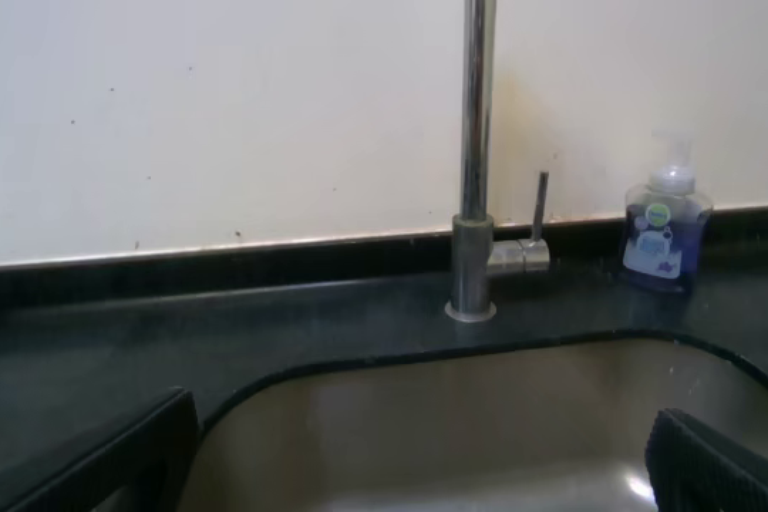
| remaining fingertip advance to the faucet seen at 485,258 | 29.0 cm |
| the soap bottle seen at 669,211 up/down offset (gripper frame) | 9.4 cm down |
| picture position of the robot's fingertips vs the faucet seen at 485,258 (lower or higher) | Lower |
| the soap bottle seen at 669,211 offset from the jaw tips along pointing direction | 35.1 cm |
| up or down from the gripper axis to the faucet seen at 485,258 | Down |
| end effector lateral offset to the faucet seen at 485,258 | 5.0 cm to the right |
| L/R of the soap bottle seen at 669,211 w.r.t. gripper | Right |
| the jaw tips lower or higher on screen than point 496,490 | Higher |
